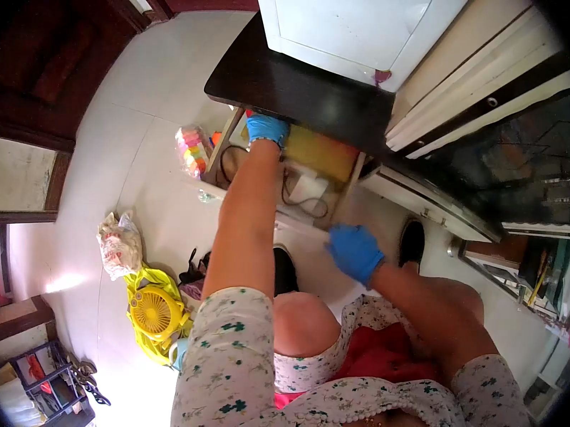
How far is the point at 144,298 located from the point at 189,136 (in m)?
0.591

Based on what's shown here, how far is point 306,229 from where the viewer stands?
1.785ft

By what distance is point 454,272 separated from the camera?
653mm

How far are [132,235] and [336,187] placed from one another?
71.8cm

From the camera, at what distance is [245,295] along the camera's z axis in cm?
18.6

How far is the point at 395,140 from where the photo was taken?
0.339 meters

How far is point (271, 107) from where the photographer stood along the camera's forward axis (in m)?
0.399

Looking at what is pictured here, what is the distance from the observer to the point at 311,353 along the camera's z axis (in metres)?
0.239

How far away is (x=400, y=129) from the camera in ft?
0.995

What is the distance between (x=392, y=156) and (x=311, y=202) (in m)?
0.222

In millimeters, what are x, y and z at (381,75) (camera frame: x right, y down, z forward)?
(172, -244, 303)

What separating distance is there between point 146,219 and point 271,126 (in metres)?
0.620

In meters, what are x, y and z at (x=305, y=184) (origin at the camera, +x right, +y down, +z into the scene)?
(0.048, -0.069, 0.515)

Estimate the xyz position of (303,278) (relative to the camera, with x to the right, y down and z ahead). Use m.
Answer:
(0.061, 0.209, 0.681)

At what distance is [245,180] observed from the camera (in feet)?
0.982

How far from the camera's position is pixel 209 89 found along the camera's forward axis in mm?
383
